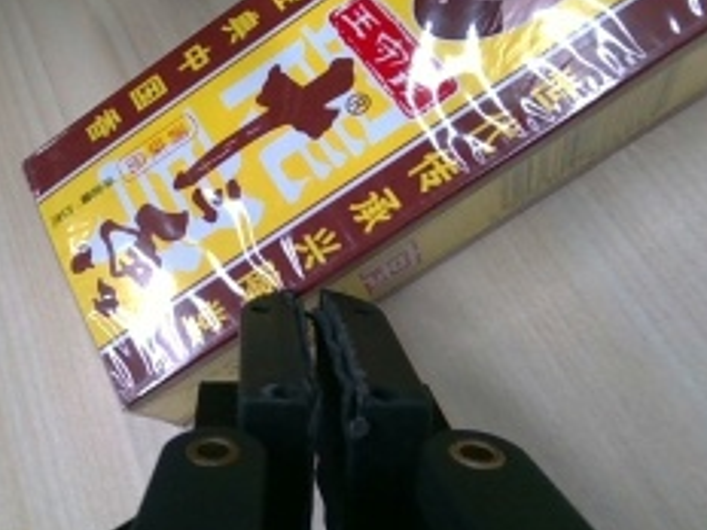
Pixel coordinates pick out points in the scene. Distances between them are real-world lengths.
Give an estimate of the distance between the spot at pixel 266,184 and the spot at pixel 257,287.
0.7 in
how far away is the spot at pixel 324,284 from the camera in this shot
4.2 in
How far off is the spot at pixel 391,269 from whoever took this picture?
4.6 in
